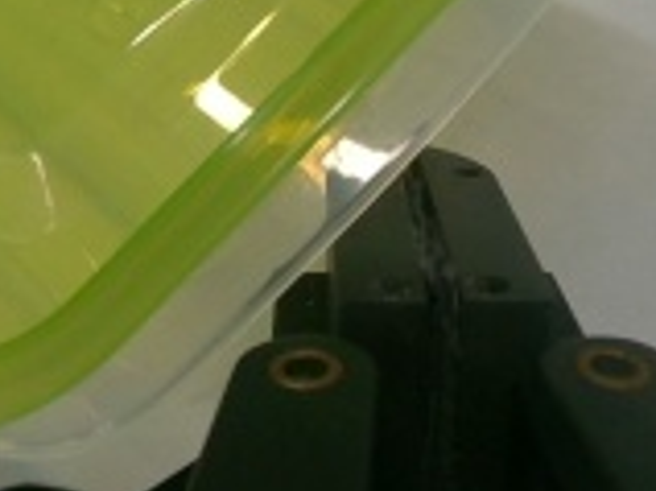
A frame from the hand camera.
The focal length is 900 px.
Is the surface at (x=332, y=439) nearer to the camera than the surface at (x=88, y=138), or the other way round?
The surface at (x=332, y=439).
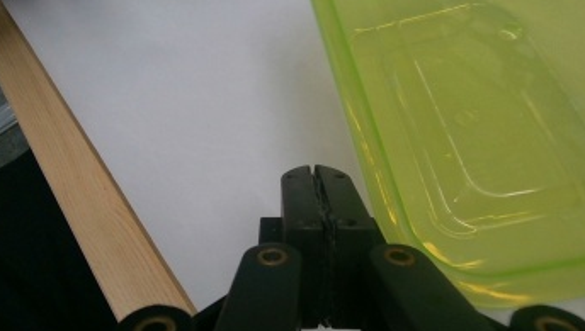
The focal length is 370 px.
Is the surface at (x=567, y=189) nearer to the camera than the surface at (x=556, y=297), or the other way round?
The surface at (x=556, y=297).
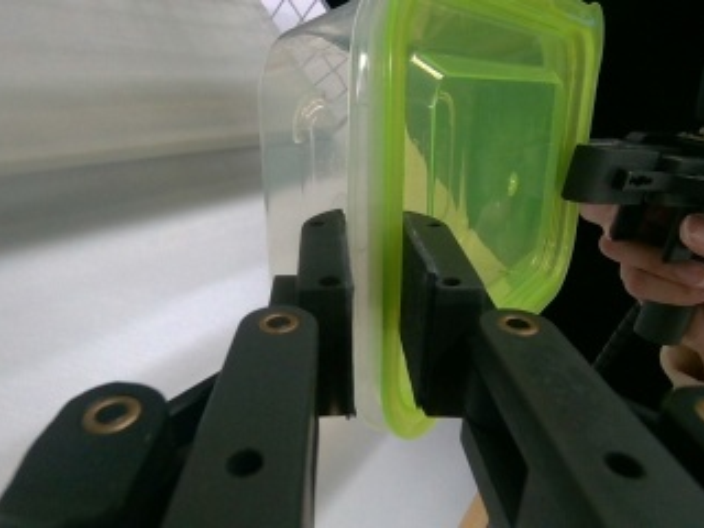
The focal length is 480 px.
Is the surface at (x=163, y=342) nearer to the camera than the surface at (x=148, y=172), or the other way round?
The surface at (x=163, y=342).
